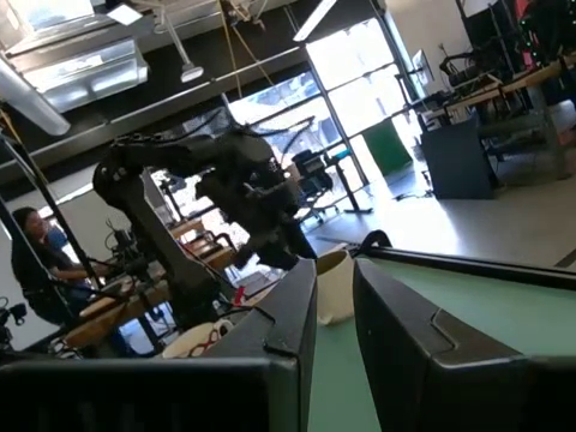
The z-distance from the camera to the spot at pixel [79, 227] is 313.5 centimeters.
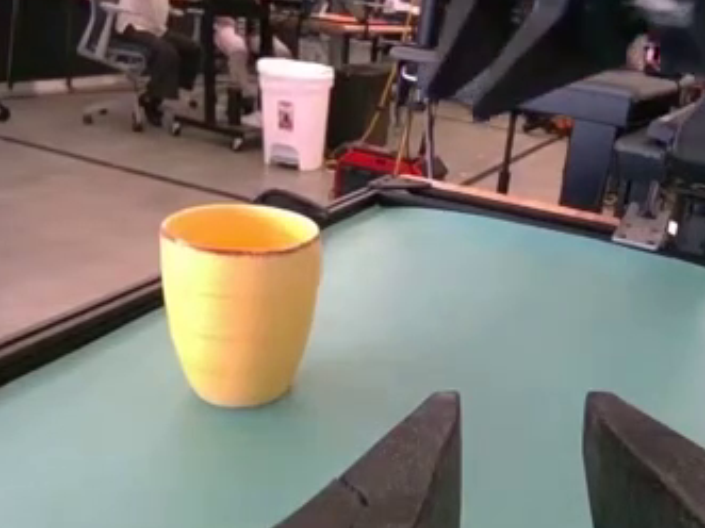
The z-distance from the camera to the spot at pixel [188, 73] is 425.4 centimeters.
